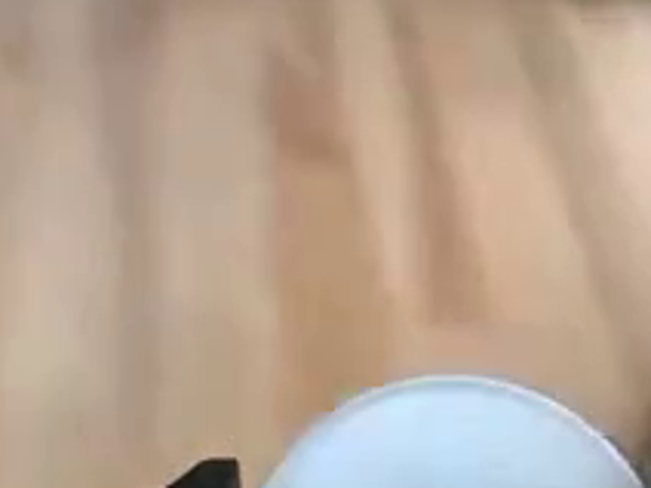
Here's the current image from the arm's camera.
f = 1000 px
Q: From this vantage point, how far off is the surface at (69,207)?
Options: 38.5 cm | 18.1 cm | 81.9 cm
A: 38.5 cm
Q: quick q: the surface at (569,277) under 96 cm from the cam?
Options: No | Yes
A: Yes
Q: Does the gap between the lens and the surface at (198,409) exceed 60 cm?
Options: Yes | No
A: No
